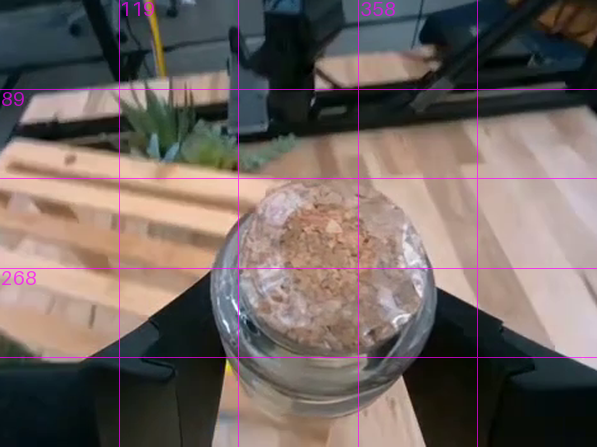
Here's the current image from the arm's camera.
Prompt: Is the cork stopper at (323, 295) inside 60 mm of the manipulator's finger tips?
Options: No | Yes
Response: Yes

